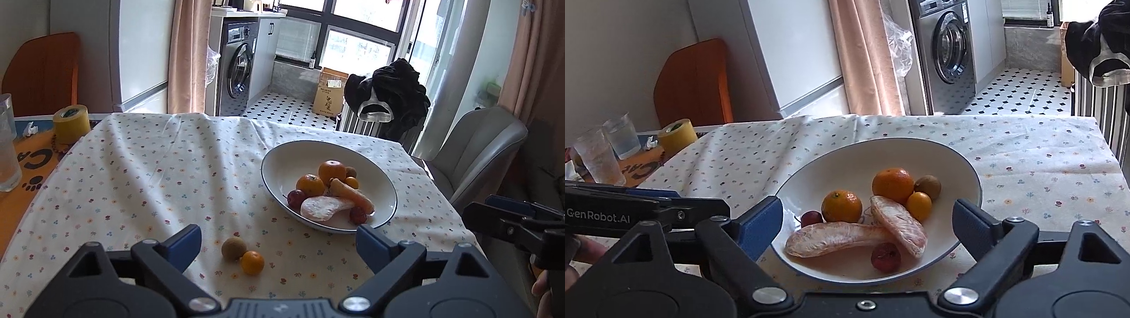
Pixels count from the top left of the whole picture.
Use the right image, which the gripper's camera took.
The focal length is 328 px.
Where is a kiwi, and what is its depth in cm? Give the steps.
Location: (927, 185)
Opposite edges: (916, 179), (940, 191)
Size in pixels = √((940 - 916)² + (191 - 179)²) = 27 px
Actual size ≈ 2.7 cm
Distance from the camera = focal length · actual size / size in pixels = 328 · 2.7 / 27 = 32.8 cm
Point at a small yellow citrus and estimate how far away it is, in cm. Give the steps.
Location: (918, 205)
Opposite edges: (909, 195), (929, 215)
Size in pixels = √((929 - 909)² + (215 - 195)²) = 28 px
Actual size ≈ 2.7 cm
Distance from the camera = focal length · actual size / size in pixels = 328 · 2.7 / 28 = 31.6 cm
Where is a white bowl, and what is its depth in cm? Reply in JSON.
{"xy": [970, 179], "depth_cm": 29.7}
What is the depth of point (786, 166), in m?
0.441
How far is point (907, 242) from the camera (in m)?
0.246
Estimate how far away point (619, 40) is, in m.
1.068
